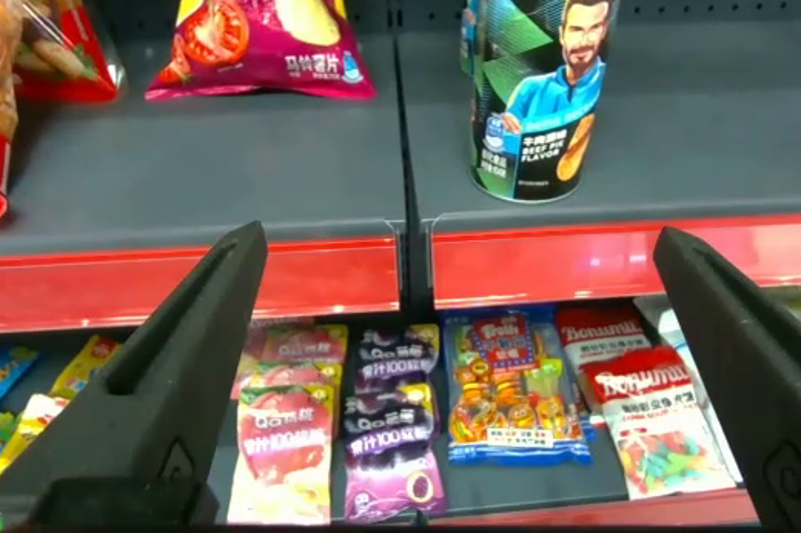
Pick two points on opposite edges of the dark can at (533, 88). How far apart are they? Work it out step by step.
Physical span ≈ 6.0 cm
Edges: (475, 87), (600, 91)
Span in pixels = √((600 − 475)² + (91 − 87)²) = 125 px
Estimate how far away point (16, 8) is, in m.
0.331
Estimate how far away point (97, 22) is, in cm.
39.0
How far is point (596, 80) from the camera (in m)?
0.239
